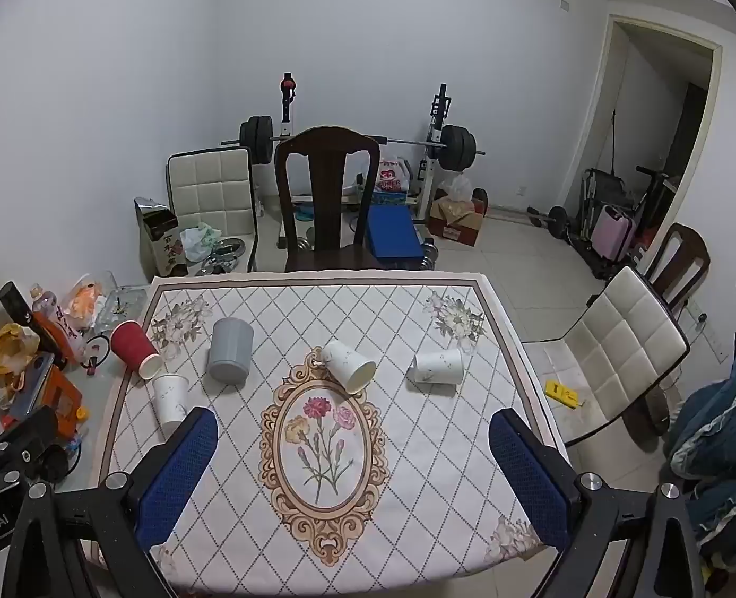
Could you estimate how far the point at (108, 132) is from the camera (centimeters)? 71.9 cm
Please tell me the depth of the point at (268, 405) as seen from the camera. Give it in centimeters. 55.7 cm
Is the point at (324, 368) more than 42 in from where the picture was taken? no
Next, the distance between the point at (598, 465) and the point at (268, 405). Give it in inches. 60.8 in
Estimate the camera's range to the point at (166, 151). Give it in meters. 1.190 m
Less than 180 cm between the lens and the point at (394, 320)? yes
